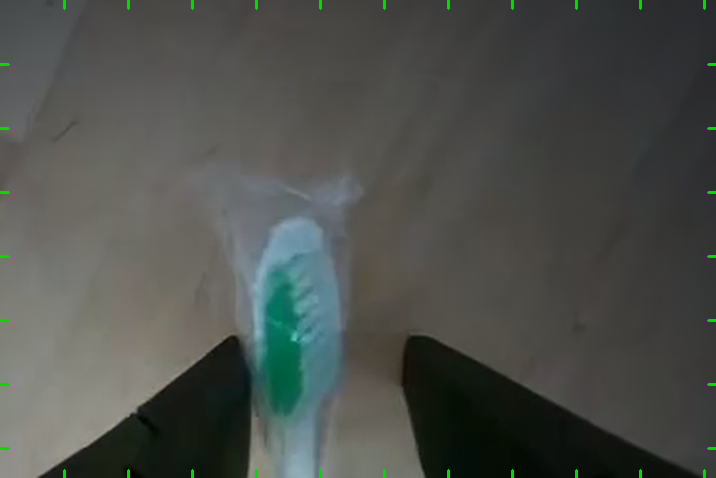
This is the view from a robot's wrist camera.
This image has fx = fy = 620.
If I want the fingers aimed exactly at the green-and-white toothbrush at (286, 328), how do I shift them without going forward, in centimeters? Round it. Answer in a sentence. Depth aside, aligning with the green-and-white toothbrush at (286, 328) needs a move of 1 cm left and 1 cm up.
